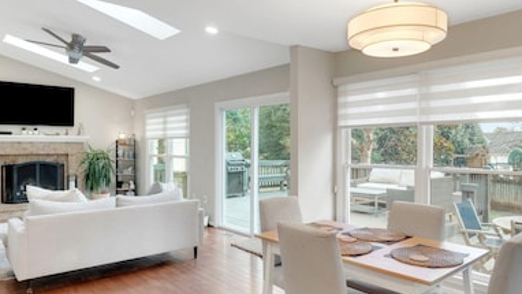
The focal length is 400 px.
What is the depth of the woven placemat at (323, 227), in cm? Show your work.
Endpoints: (308, 223), (342, 230)
True size ≈ 26.0 cm
Size in the image = √((342 − 308)² + (230 − 223)²) = 35 px
Depth = focal length × true size ÷ size in the image = 400 × 26.0 ÷ 35 = 297.1 cm
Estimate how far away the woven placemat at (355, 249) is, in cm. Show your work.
Endpoints: (339, 249), (375, 248)
True size ≈ 21.7 cm
Size in the image = √((375 − 339)² + (249 − 248)²) = 36 px
Depth = focal length × true size ÷ size in the image = 400 × 21.7 ÷ 36 = 241.1 cm
